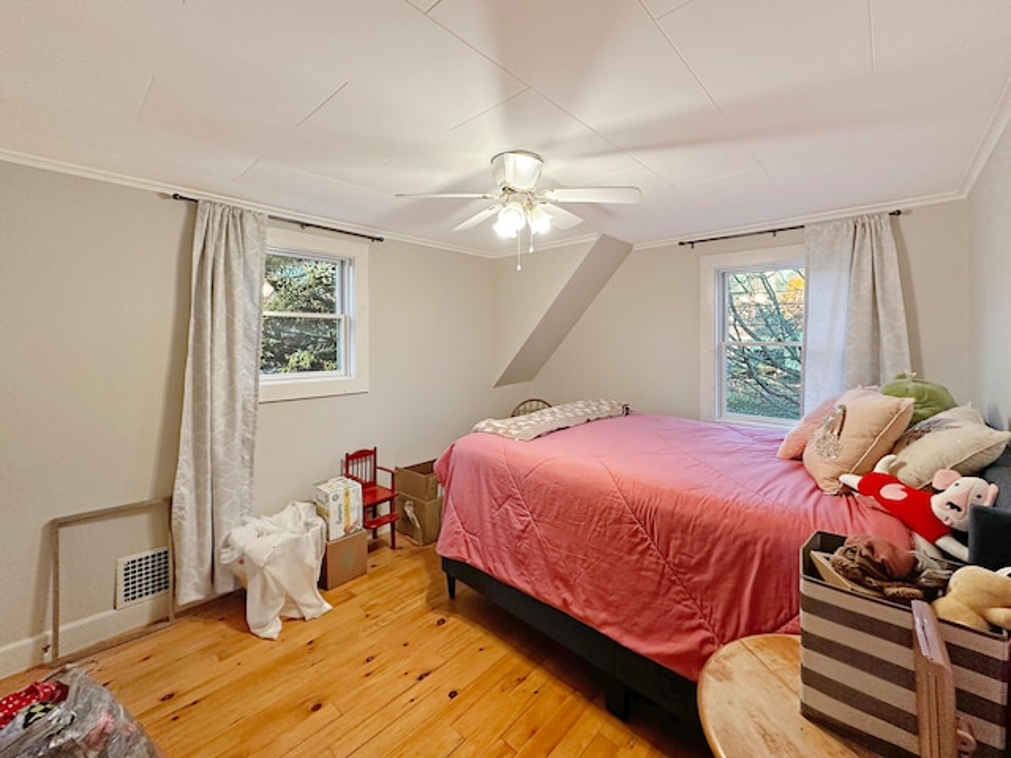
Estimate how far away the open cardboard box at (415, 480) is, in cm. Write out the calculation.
Edges: (394, 481), (439, 482)
Physical size ≈ 33.9 cm
Size in pixels = √((439 - 394)² + (482 - 481)²) = 45 px
Focal length ≈ 430 px
Distance = focal length · physical size / size in pixels = 430 · 33.9 / 45 = 323.9 cm
